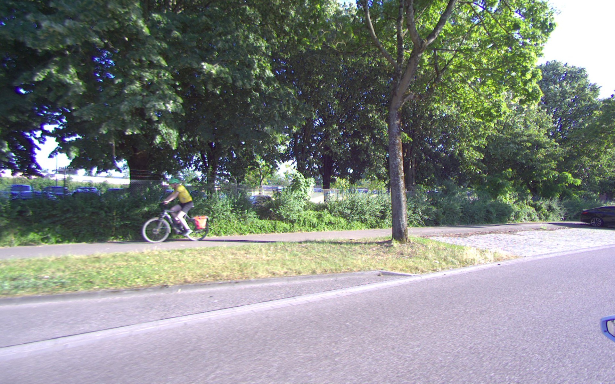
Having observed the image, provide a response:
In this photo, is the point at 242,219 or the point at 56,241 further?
the point at 242,219

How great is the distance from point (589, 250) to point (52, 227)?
16646mm

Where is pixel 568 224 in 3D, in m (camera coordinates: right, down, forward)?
(17.27, 1.91, 21.04)

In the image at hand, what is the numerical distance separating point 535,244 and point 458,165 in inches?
571

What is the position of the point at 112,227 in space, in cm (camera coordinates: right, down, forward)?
(-625, 102, 998)

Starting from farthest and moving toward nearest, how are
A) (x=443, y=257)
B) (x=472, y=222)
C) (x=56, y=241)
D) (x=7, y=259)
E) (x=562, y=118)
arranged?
1. (x=562, y=118)
2. (x=472, y=222)
3. (x=56, y=241)
4. (x=443, y=257)
5. (x=7, y=259)

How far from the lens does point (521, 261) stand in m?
8.04

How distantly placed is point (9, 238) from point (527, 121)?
31.0m

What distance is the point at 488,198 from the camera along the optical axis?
22983mm

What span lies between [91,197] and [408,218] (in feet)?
46.6

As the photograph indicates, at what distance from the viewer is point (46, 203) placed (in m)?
9.33

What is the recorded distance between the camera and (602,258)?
869 cm

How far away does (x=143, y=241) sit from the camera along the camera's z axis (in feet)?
29.8

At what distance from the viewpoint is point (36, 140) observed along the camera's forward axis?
10.9m

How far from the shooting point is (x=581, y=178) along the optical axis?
31.1 meters

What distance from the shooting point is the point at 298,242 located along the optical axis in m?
9.80

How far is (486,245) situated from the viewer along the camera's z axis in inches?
421

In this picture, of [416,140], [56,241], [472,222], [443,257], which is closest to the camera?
[443,257]

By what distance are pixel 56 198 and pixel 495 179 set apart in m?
25.8

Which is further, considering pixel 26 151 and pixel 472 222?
pixel 472 222

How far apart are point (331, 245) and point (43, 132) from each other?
10.3 metres

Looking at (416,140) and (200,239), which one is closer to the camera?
(200,239)

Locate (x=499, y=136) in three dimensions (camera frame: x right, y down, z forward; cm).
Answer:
(1315, -388, 2186)
